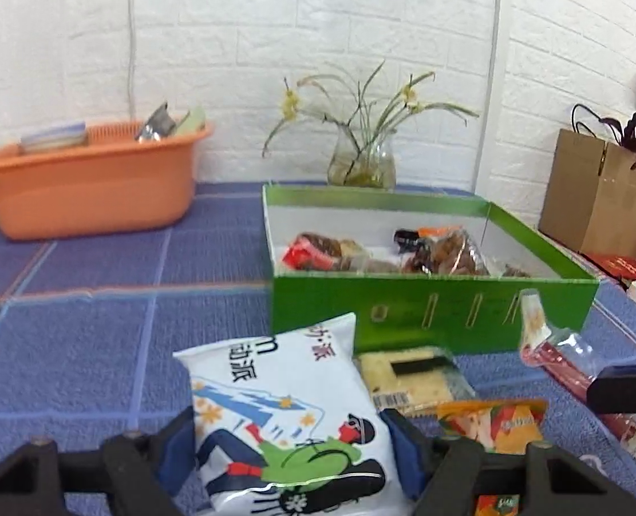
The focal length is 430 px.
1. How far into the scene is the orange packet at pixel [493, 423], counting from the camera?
21.0 centimetres
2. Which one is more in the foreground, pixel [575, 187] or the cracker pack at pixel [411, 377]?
The cracker pack at pixel [411, 377]
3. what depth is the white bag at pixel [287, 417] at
12.5 centimetres
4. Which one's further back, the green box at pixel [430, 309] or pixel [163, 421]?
The green box at pixel [430, 309]
